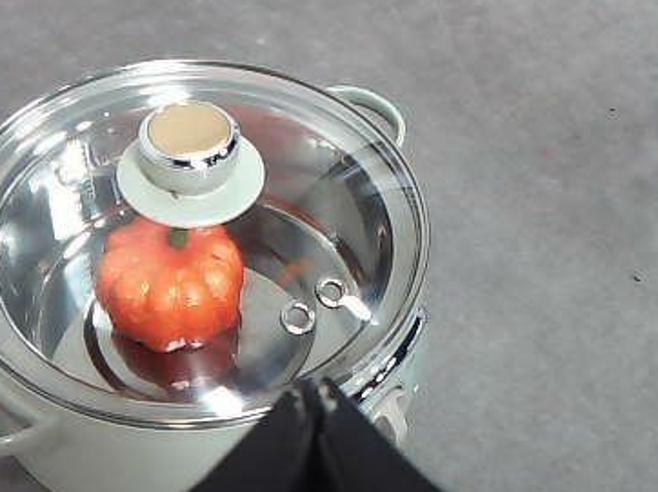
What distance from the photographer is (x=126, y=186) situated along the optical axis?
0.39 meters

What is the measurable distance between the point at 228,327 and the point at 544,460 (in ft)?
0.68

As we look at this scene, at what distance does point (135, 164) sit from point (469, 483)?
0.27m

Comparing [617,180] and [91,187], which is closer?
[91,187]

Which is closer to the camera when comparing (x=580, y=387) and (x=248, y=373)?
(x=248, y=373)

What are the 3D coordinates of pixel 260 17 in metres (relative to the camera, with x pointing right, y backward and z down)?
(-0.064, -0.766, -0.214)

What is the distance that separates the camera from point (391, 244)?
0.44 m

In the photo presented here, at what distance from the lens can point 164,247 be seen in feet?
1.41

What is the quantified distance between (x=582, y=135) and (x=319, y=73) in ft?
0.75

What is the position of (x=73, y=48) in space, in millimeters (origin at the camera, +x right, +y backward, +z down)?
(-222, -713, -172)

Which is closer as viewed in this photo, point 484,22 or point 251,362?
point 251,362

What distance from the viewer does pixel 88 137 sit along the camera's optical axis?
466mm

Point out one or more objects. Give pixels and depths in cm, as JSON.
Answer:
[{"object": "toy pumpkin", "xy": [173, 287], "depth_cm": 43.2}]

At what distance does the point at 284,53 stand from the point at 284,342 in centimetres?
31.7

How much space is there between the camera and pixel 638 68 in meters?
0.76

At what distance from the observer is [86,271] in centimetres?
49.3

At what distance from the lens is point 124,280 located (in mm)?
433

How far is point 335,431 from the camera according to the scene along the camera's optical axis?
10.9cm
